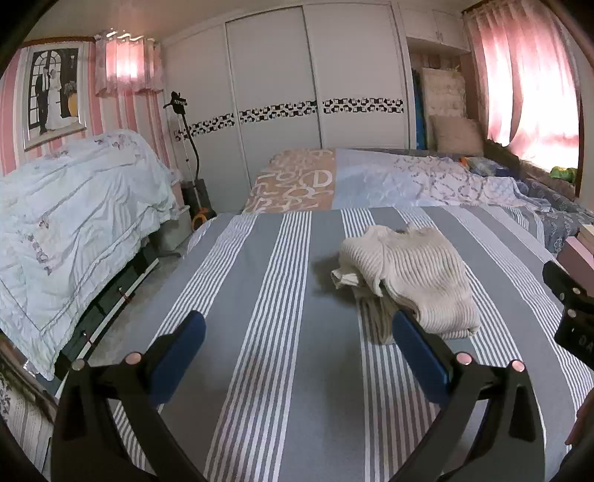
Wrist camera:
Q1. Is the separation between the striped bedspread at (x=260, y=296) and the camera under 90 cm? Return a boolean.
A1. True

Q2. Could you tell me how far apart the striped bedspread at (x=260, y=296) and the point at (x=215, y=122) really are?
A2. 267.5 cm

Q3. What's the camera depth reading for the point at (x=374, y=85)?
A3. 192.6 cm

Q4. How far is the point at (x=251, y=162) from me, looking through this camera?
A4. 259.6 cm

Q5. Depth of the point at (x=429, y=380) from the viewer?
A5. 6.6 cm

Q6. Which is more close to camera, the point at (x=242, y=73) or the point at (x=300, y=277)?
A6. The point at (x=300, y=277)

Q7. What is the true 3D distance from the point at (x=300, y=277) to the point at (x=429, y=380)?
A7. 37.8 cm

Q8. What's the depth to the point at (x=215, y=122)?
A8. 236.7 cm

